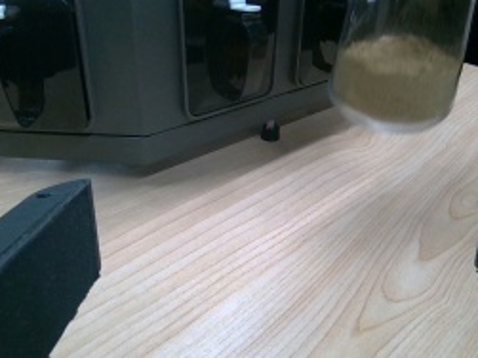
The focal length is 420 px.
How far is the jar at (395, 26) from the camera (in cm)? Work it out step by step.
Physical size ≈ 6.4 cm
Opposite edges: (348, 15), (464, 42)
Apparent size = √((464 - 348)² + (42 - 15)²) = 119 px
Depth = focal length × physical size / apparent size = 420 × 6.4 / 119 = 22.6 cm
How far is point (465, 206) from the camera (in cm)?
30.8
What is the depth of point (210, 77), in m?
0.291
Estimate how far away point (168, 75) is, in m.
0.270
